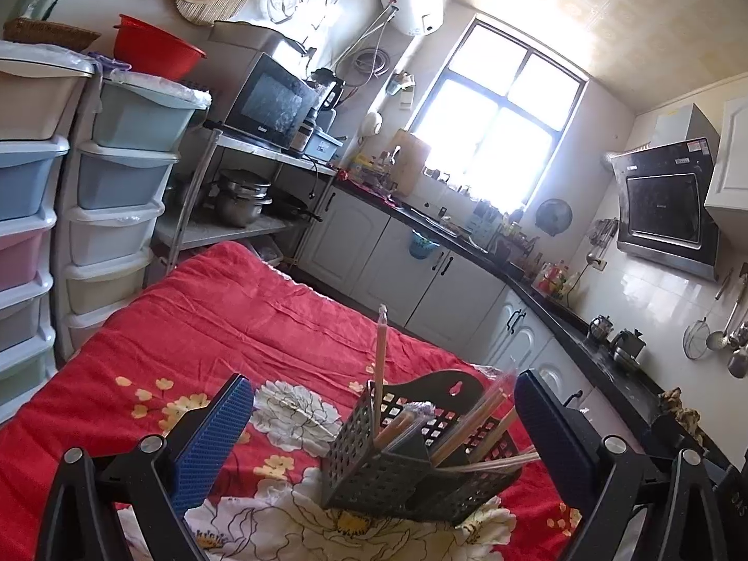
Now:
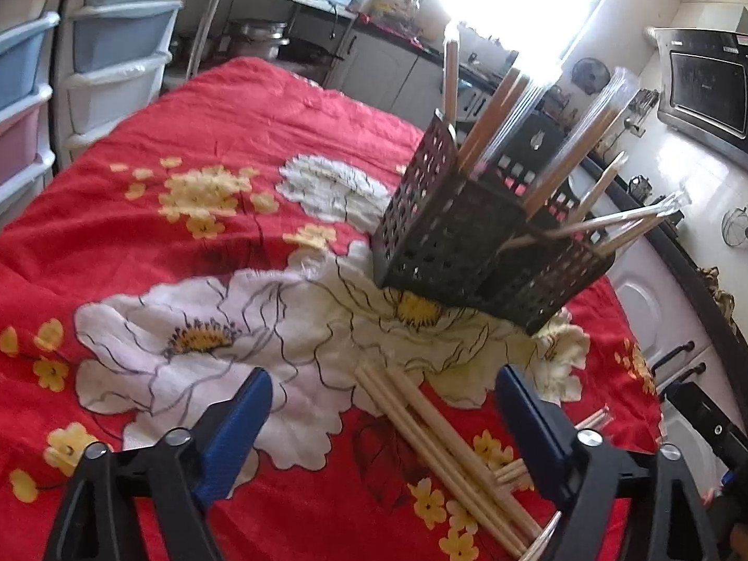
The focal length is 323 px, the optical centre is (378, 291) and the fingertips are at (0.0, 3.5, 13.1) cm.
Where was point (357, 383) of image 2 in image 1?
out of view
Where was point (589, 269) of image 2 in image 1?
[499, 481]
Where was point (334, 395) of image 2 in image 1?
out of view
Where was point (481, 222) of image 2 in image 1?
[398, 473]
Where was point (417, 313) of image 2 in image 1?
[351, 526]
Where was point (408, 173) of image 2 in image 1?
[346, 428]
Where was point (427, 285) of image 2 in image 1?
[361, 504]
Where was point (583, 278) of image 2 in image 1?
[497, 485]
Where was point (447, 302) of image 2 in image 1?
[378, 515]
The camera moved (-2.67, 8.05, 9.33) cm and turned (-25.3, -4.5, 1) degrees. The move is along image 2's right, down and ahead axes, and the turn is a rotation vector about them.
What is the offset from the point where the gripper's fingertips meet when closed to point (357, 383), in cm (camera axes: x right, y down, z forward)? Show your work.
Match in image 1: out of view, so can't triangulate
Estimated depth ≈ 17.8 cm
Right of the camera = (x - centre x) · depth / focal length = (357 - 378) · 17.8 / 323 = -1.2 cm
Down from the camera = (y - centre y) · depth / focal length = (383 - 291) · 17.8 / 323 = 5.1 cm
From the fingertips = (right, down, depth) - fingertips = (-1.2, 5.1, 17.8) - (0.0, 3.5, 13.1) = (-1.2, 1.6, 4.7) cm
Between the fingers? no
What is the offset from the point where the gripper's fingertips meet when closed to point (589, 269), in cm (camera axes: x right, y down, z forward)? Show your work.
Match in image 1: (499, 481)
Lens distortion: too large to triangulate
Estimated depth ≈ 22.9 cm
Right of the camera ≈ 17.7 cm
Down from the camera ≈ -1.8 cm
From the fingertips = (right, down, depth) - fingertips = (17.7, -1.8, 22.9) - (0.0, 3.5, 13.1) = (17.7, -5.3, 9.8) cm
Between the fingers? no
